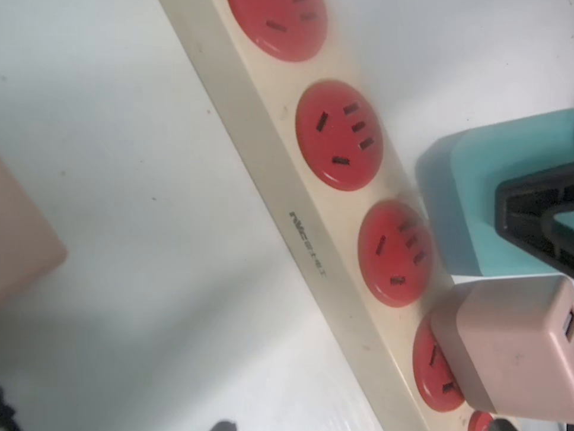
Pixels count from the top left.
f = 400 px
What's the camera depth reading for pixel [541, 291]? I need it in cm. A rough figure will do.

11

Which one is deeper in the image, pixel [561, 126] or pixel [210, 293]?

pixel [210, 293]

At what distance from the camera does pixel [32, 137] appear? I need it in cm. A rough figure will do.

12

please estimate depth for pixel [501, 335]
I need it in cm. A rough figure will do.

12

